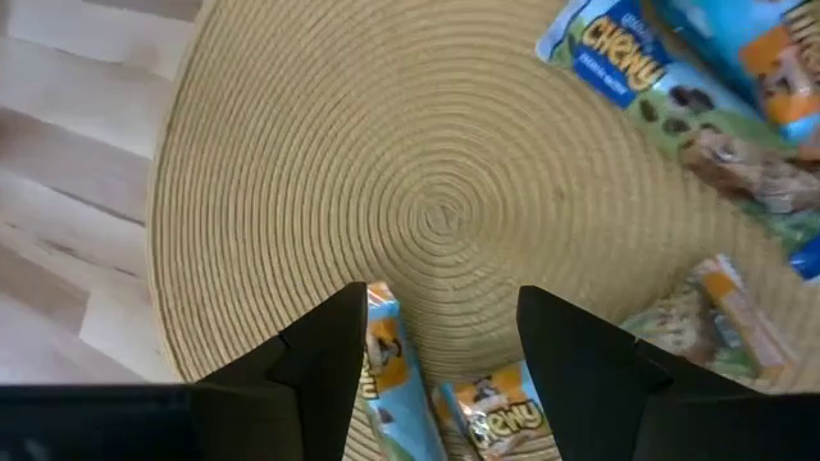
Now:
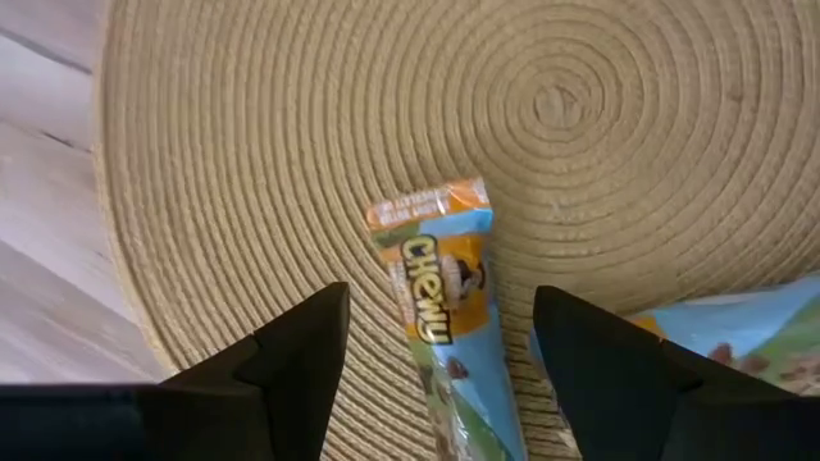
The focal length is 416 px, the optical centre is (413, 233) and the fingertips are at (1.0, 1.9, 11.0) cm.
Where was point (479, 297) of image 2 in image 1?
[397, 362]
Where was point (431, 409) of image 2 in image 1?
[379, 446]
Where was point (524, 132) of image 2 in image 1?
[423, 239]
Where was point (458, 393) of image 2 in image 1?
[387, 434]
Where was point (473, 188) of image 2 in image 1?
[382, 288]
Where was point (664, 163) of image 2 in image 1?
[518, 251]
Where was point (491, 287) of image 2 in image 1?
[410, 353]
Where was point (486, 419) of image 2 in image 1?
[411, 453]
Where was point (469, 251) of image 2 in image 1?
[384, 331]
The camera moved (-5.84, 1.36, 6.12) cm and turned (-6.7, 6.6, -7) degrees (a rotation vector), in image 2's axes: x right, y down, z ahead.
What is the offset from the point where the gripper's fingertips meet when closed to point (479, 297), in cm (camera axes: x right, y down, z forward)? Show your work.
In image 1: (397, 362)
Lens distortion: small
Corrected for the turn = (397, 362) rotated by (6.7, -6.6, 7) degrees = (337, 306)
Disparity in x = 337 - 479 = -142 px
Pixels from centre = 337 - 413 = -76 px
Depth = (focal length * move right - pixels from centre * move ahead) / disparity = (416 * (-5.84) - (-76) * 6.12) / (-142) = (-2429.44 - (-465.12)) / (-142) = -1964.32 / (-142) = 13.8 cm
Right of the camera = (x - centre x) * depth / focal length = (479 - 413) * 13.8 / 416 = 2.2 cm
Down from the camera = (y - centre y) * depth / focal length = (297 - 233) * 13.8 / 416 = 2.1 cm
From the fingertips = (right, down, depth) - fingertips = (2.2, 2.1, 13.8) - (1.0, 1.9, 11.0) = (1.2, 0.2, 2.8) cm
Between the fingers? no
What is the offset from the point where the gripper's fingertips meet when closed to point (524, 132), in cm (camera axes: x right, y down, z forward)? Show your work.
In image 1: (423, 239)
Lens distortion: small
Corrected for the turn = (423, 239) rotated by (6.7, -6.6, 7) degrees = (377, 188)
Disparity in x = 377 - 524 = -147 px
Pixels from centre = 377 - 413 = -36 px
Depth = (focal length * move right - pixels from centre * move ahead) / disparity = (416 * (-5.84) - (-36) * 6.12) / (-147) = (-2429.44 - (-220.32)) / (-147) = -2209.12 / (-147) = 15.0 cm
Right of the camera = (x - centre x) * depth / focal length = (524 - 413) * 15.0 / 416 = 4.0 cm
Down from the camera = (y - centre y) * depth / focal length = (132 - 233) * 15.0 / 416 = -3.6 cm
From the fingertips = (right, down, depth) - fingertips = (4.0, -3.6, 15.0) - (1.0, 1.9, 11.0) = (3.0, -5.5, 4.0) cm
Between the fingers? no
